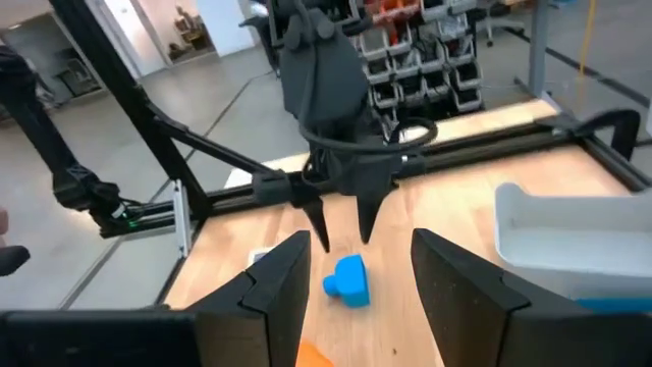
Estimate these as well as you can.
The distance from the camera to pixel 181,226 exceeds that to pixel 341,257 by 13.1 centimetres.
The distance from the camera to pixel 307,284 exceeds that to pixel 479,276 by 2.5 centimetres.
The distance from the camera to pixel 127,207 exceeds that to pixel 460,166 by 18.5 centimetres.
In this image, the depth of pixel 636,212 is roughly 38.4 centimetres.
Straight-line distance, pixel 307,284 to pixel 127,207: 83.8 centimetres.
